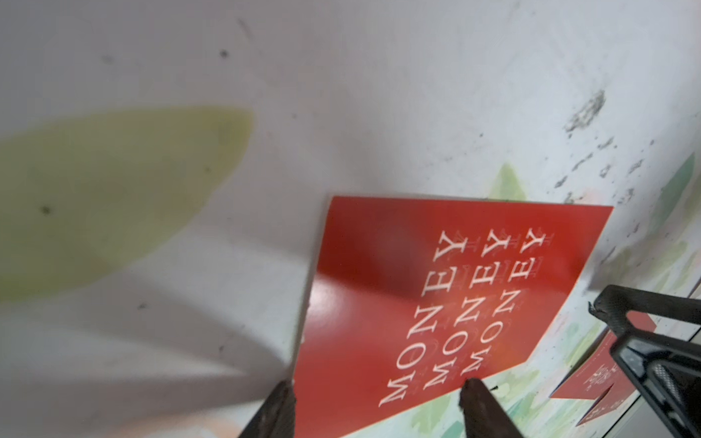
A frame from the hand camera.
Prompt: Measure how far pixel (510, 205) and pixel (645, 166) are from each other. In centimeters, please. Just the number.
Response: 8.5

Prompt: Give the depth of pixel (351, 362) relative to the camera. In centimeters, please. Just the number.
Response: 10.8

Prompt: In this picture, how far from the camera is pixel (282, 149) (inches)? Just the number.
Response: 2.6

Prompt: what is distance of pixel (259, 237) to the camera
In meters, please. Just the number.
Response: 0.074

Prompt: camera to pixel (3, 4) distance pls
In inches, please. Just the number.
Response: 1.7

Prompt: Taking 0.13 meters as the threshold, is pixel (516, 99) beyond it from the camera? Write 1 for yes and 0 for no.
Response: 0

